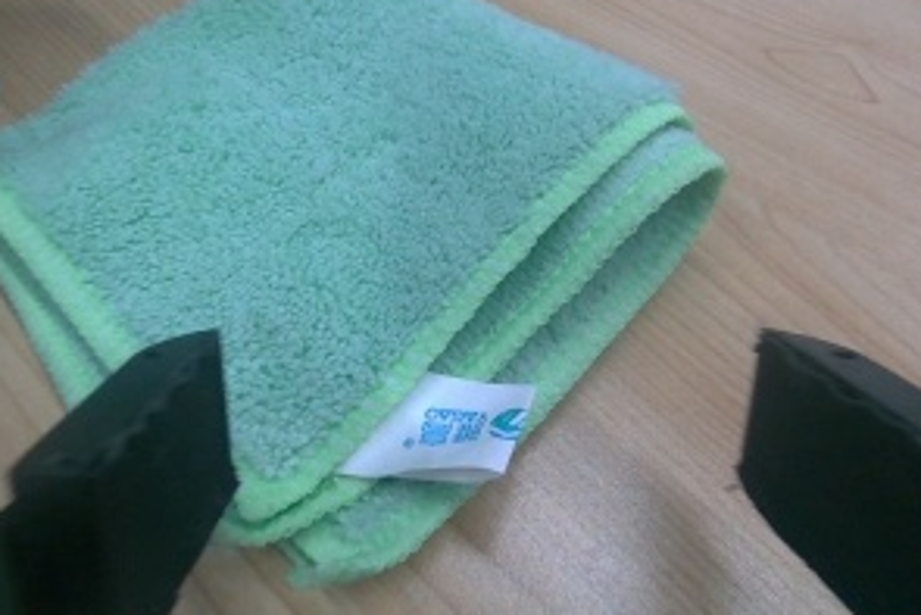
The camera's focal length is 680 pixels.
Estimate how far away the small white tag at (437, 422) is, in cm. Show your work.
Physical size ≈ 1.8 cm
Opposite edges: (434, 477), (440, 375)
Apparent size = √((440 - 434)² + (477 - 375)²) = 102 px
Distance from the camera = focal length · physical size / apparent size = 680 · 1.8 / 102 = 12.0 cm
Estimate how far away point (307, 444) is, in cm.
11.5
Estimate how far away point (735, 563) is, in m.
0.116
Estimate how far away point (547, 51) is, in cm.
14.4
